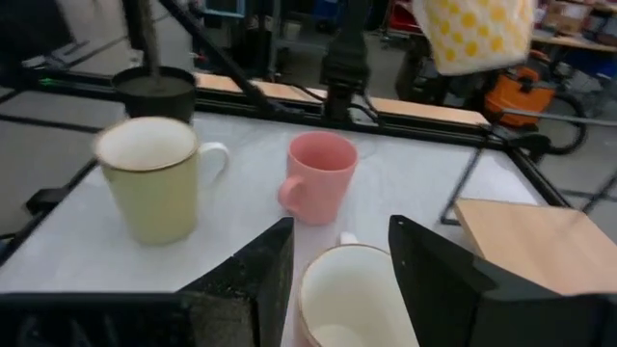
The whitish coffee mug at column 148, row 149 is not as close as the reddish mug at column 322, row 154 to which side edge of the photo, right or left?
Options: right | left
right

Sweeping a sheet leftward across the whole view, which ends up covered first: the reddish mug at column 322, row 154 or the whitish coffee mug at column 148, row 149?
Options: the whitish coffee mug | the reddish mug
the reddish mug

